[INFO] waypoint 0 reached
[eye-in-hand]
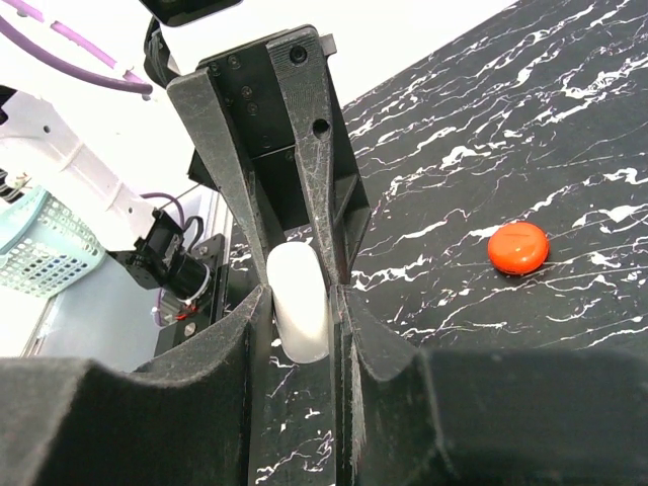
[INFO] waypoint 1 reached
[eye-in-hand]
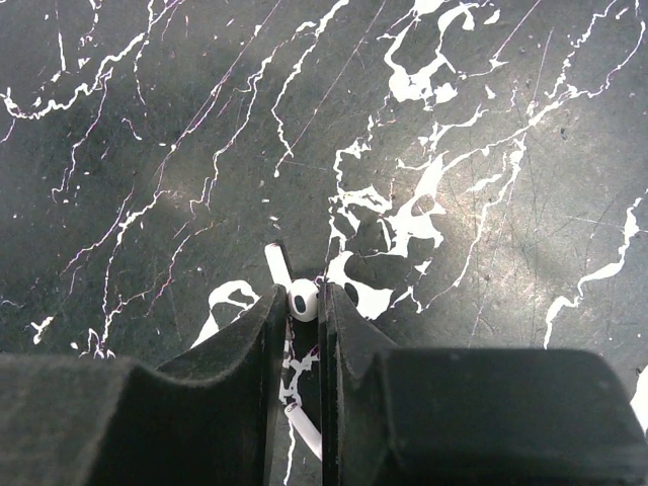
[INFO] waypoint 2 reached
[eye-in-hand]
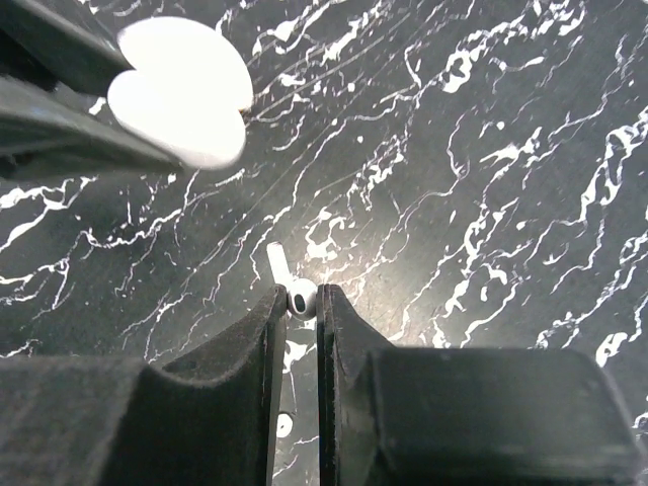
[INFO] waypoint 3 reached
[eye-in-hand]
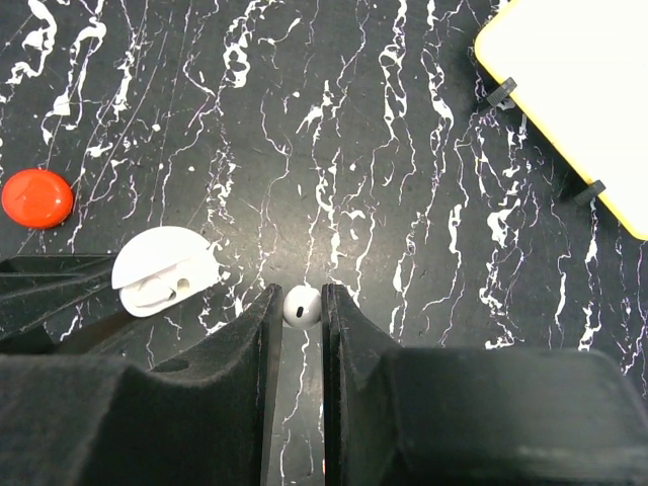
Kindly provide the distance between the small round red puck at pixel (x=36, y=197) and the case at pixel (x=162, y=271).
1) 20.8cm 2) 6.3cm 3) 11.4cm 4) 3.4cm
1
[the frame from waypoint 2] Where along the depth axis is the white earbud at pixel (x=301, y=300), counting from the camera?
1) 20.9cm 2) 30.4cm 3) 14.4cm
3
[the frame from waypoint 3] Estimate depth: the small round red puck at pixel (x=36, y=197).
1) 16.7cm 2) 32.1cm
2
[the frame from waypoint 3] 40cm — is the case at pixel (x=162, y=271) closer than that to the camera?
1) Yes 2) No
1
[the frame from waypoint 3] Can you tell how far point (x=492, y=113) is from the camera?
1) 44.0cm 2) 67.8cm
1
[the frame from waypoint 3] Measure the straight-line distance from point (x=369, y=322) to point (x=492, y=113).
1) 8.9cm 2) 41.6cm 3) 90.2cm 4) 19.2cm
2
